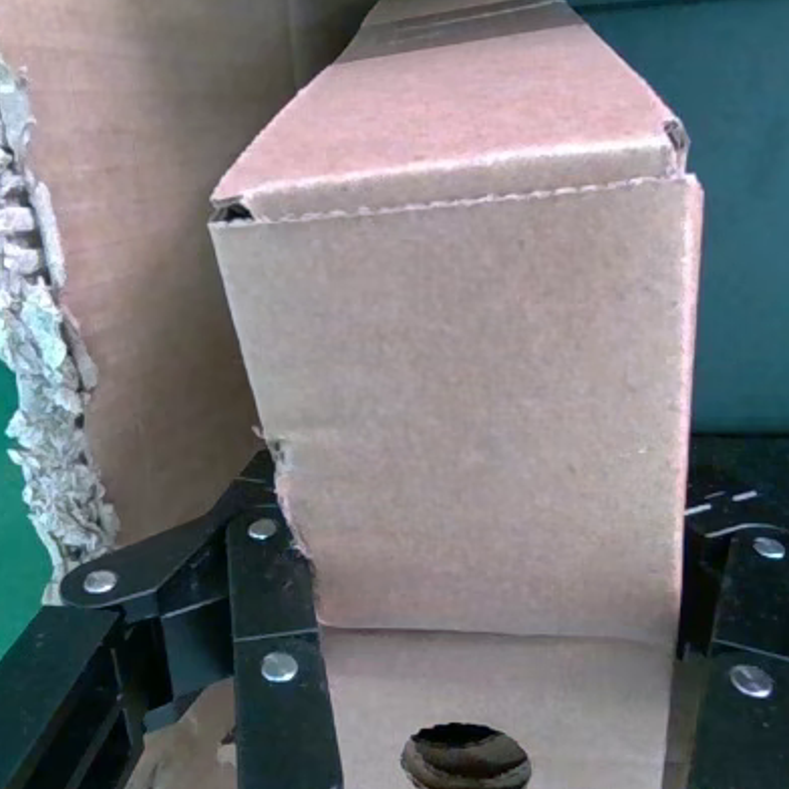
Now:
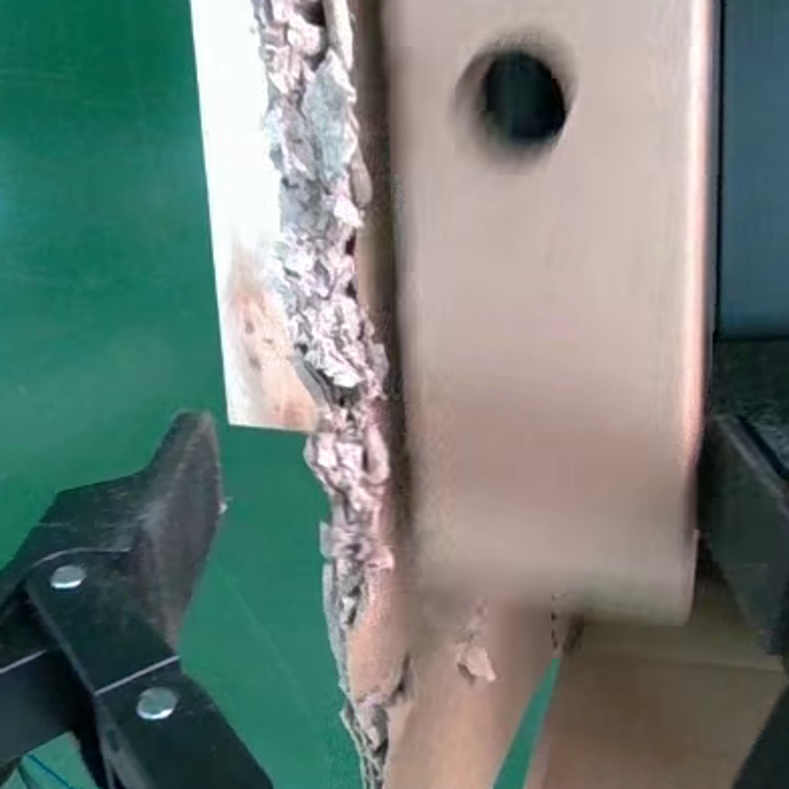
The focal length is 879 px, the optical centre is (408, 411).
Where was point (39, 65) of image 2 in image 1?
out of view
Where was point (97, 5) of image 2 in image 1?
out of view
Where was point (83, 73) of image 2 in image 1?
out of view
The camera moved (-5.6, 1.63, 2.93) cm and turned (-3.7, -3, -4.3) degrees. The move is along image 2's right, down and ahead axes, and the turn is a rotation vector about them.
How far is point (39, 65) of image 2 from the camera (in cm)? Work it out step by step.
Same point in image 1: out of view, so can't triangulate
Depth ≈ 106.7 cm
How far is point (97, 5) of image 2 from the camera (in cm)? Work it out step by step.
Same point in image 1: out of view, so can't triangulate
Depth ≈ 100.9 cm
